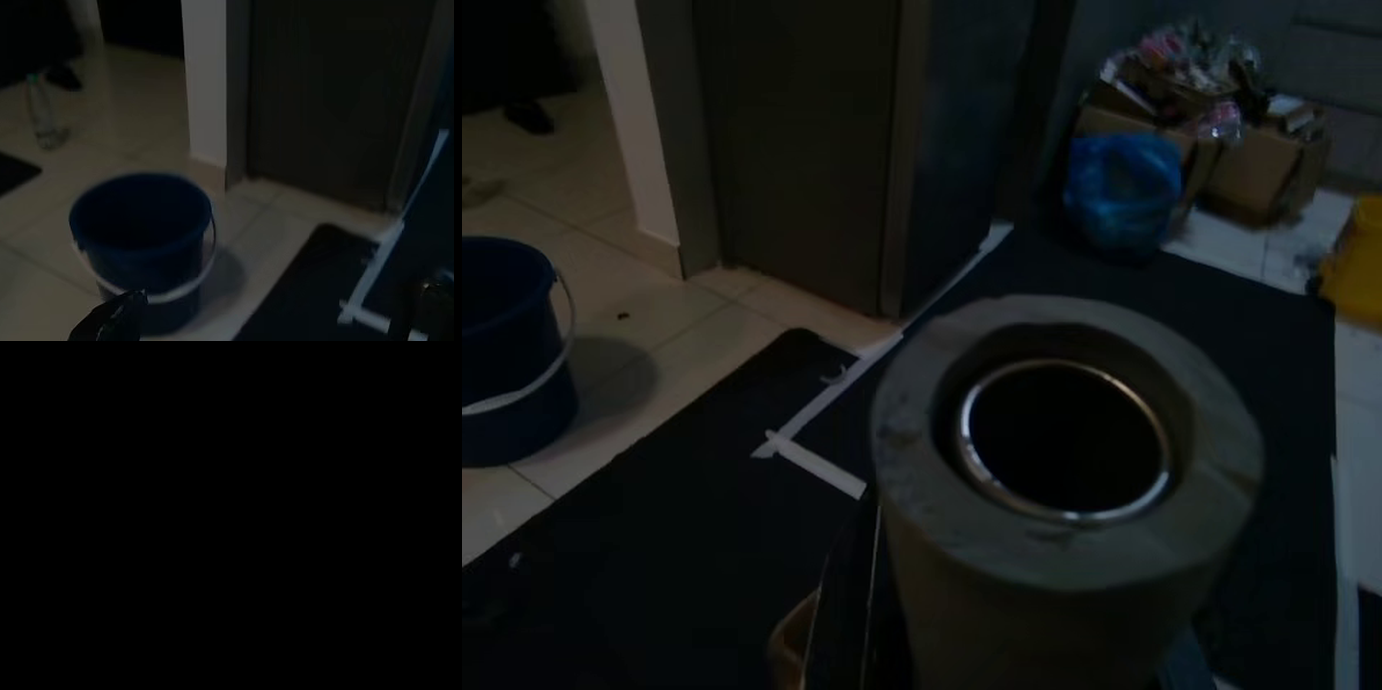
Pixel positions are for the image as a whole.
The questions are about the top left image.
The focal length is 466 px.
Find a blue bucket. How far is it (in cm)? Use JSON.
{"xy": [143, 240], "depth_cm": 100.8}
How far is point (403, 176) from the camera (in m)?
1.146
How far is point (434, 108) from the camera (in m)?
1.066
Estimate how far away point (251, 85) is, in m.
1.203
